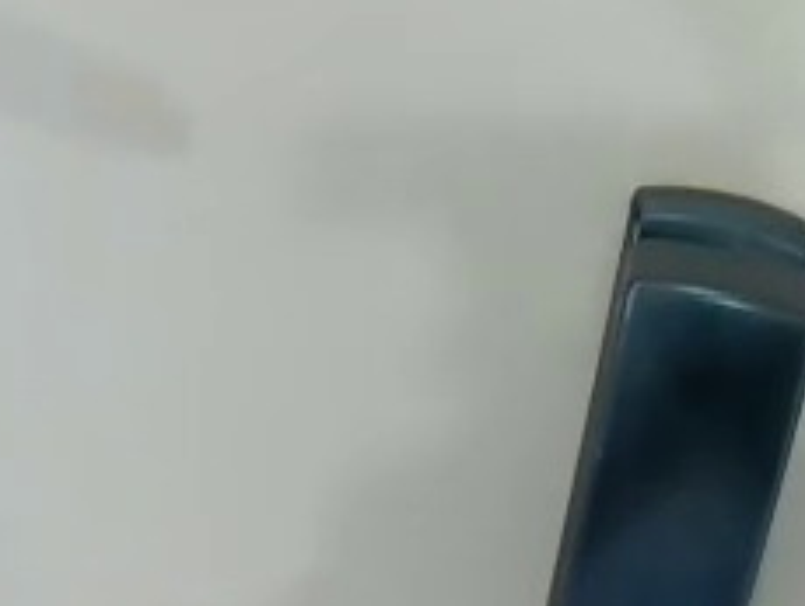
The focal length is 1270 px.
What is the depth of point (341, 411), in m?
0.23
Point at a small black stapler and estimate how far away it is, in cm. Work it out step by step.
Pixel: (666, 541)
Endpoints: (565, 524), (761, 565)
Apparent size = sqrt((761 - 565)**2 + (565 - 524)**2) = 200 px
Real size ~ 2.9 cm
Depth = focal length * real size / apparent size = 1270 * 2.9 / 200 = 18.4 cm
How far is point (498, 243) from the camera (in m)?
0.22
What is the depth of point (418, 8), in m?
0.21
